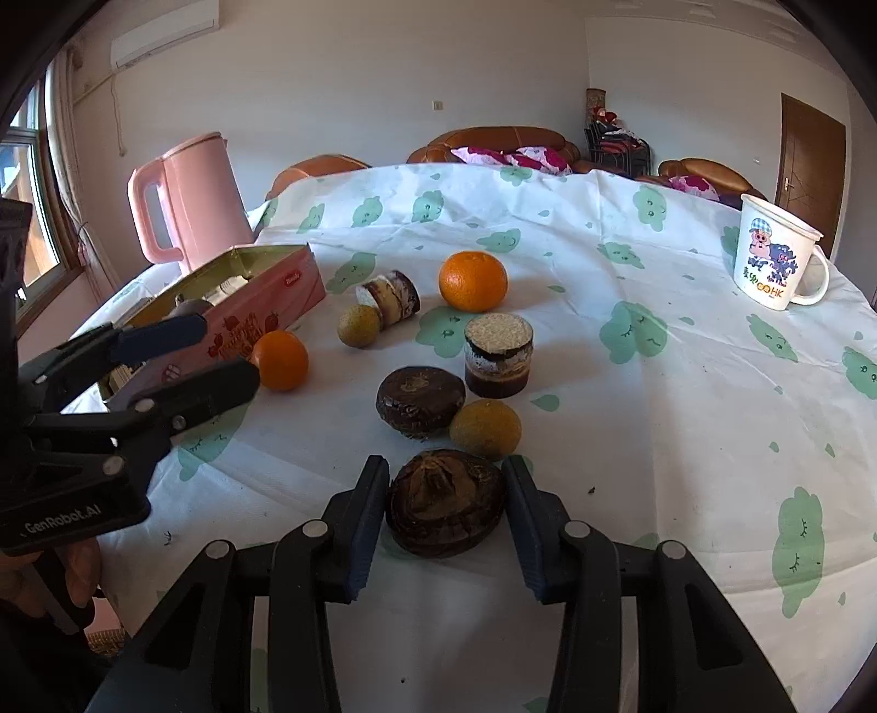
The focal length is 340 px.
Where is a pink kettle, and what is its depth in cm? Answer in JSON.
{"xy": [186, 201], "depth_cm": 33.1}
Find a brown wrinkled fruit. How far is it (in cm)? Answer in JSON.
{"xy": [444, 508], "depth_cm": 9.6}
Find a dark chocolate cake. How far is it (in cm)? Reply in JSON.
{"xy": [421, 400], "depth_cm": 13.8}
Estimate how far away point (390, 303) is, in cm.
20.4
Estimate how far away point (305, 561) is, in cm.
6.3
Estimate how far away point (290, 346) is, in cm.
17.2
